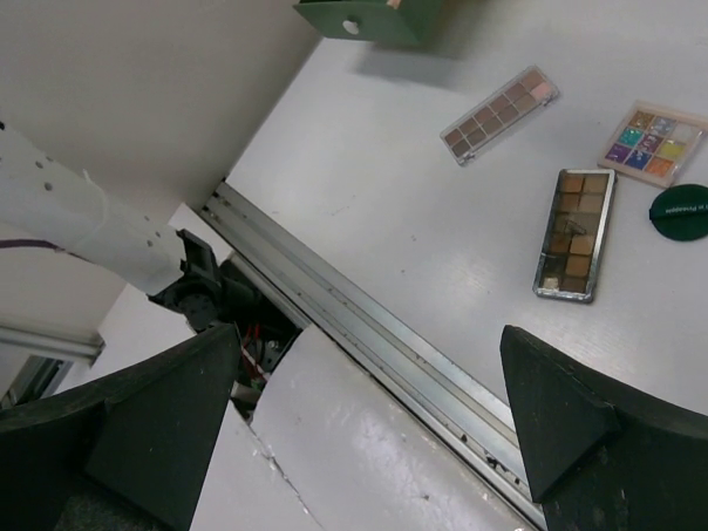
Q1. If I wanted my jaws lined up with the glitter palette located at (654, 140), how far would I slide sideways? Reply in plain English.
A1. That's 25.1 centimeters right.

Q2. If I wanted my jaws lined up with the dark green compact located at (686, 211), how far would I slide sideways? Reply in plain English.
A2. That's 25.6 centimeters right.

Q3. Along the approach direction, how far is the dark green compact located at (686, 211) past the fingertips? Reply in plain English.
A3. 20.8 centimeters more.

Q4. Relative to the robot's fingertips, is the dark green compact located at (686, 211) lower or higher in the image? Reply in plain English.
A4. The dark green compact located at (686, 211) is higher in the image.

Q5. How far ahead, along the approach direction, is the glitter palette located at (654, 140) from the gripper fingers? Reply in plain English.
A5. 28.7 centimeters ahead.

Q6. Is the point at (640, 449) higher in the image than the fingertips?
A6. No.

